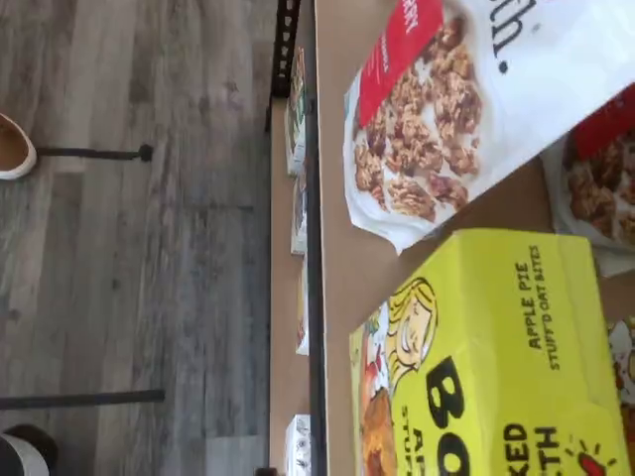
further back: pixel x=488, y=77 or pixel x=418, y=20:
pixel x=418, y=20
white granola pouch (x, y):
x=465, y=109
